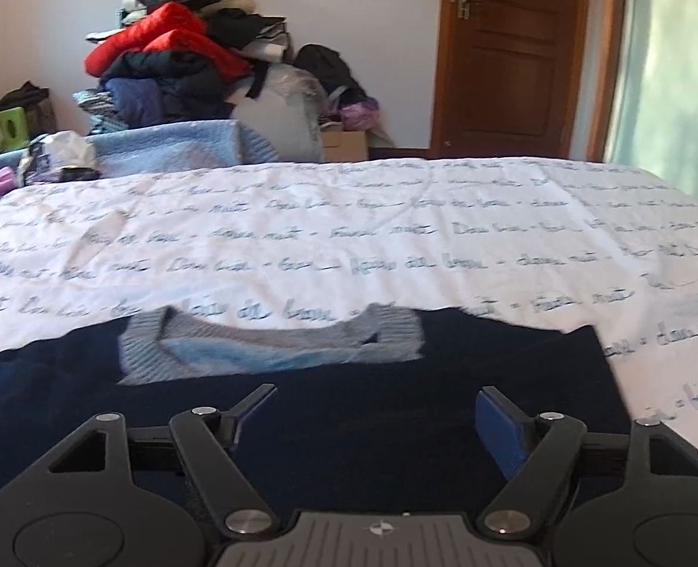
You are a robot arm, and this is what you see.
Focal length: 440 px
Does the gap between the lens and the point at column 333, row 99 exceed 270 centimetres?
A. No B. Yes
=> A
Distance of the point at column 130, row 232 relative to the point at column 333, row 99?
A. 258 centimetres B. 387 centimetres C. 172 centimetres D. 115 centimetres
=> C
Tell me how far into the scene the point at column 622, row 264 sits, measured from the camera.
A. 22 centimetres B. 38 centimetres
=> B
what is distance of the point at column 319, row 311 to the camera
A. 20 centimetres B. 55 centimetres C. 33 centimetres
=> C
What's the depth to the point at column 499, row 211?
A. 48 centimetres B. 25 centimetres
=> A
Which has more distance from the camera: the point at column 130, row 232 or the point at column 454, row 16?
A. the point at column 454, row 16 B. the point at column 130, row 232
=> A
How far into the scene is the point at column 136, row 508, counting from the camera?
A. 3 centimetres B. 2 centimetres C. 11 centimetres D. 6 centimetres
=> D
